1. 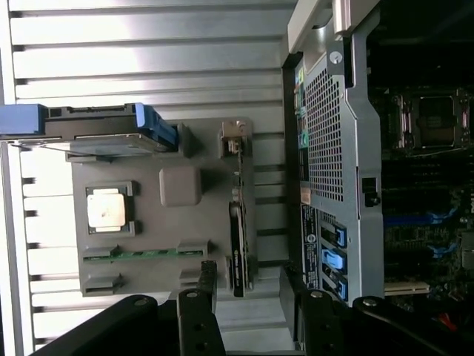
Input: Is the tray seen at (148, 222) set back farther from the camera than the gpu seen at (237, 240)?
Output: Yes.
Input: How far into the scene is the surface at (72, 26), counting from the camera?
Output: About 0.352 m.
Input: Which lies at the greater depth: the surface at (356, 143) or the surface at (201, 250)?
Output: The surface at (201, 250).
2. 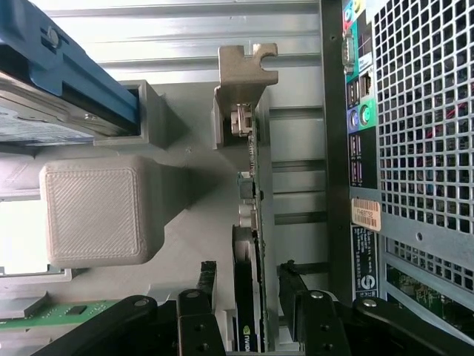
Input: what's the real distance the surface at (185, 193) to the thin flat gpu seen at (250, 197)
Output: About 0.072 m.
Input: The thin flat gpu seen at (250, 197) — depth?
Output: About 0.142 m.
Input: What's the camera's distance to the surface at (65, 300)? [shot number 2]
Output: About 0.211 m.
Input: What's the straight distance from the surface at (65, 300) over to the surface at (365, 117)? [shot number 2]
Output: About 0.243 m.
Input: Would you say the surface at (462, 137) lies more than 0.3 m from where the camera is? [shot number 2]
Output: No.
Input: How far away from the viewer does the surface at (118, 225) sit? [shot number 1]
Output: About 0.335 m.
